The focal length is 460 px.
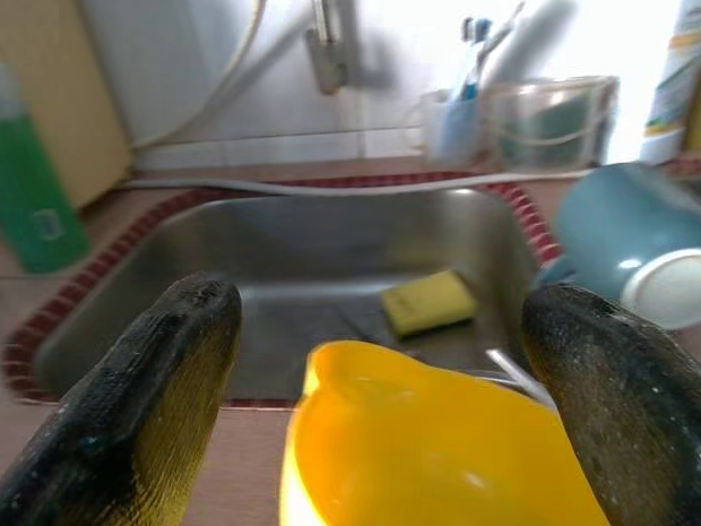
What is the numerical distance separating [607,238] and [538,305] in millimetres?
206

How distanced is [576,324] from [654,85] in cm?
46.0

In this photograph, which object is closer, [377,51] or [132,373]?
[132,373]

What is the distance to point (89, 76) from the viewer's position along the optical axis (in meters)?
0.516

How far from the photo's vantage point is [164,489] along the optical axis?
0.066 metres

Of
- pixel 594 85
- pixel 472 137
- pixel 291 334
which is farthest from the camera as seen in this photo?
pixel 291 334

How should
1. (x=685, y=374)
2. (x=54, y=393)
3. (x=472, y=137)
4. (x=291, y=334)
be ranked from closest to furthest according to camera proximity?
1. (x=685, y=374)
2. (x=54, y=393)
3. (x=472, y=137)
4. (x=291, y=334)

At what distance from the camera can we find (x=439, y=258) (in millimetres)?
558

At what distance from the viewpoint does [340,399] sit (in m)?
0.159

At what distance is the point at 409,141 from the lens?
576mm

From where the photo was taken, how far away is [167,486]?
2.65 inches

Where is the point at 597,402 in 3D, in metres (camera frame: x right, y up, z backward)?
(0.040, -0.023, -0.074)

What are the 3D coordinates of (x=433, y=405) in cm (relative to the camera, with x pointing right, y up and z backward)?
(3.1, -5.3, -17.1)

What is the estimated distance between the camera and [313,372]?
0.165 meters

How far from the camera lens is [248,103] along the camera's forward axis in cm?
57.0

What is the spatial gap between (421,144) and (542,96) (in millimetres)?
149

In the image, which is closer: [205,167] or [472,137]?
[472,137]

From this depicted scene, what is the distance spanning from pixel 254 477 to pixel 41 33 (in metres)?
0.476

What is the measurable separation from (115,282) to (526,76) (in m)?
0.496

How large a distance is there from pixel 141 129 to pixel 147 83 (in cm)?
6.3

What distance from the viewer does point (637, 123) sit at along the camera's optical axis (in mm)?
450

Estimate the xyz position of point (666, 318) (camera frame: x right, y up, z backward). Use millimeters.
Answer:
(177, -31, -253)

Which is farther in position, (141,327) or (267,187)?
(267,187)
